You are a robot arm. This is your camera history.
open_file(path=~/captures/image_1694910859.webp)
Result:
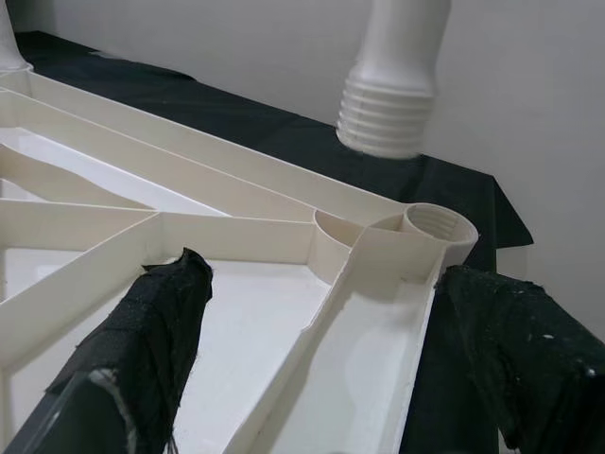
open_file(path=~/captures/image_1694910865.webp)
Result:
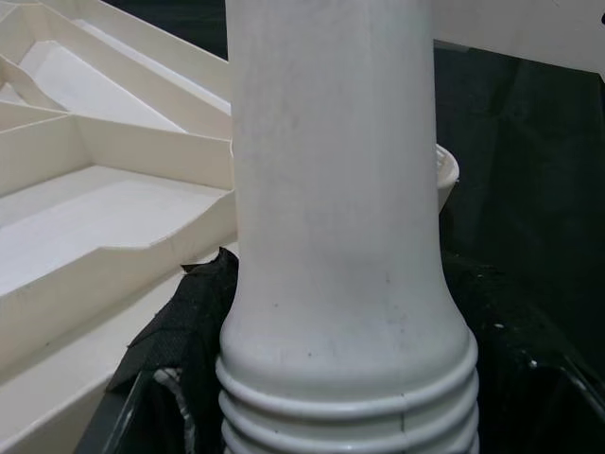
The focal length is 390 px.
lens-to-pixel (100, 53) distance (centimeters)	31
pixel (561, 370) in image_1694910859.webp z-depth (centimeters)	6
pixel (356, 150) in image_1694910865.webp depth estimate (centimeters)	6
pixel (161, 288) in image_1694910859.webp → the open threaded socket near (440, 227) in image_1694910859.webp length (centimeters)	24
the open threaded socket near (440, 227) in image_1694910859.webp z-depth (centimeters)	28
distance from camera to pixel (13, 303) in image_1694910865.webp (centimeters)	13
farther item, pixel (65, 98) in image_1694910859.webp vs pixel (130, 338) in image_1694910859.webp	pixel (65, 98) in image_1694910859.webp
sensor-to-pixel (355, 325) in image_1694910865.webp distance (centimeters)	6
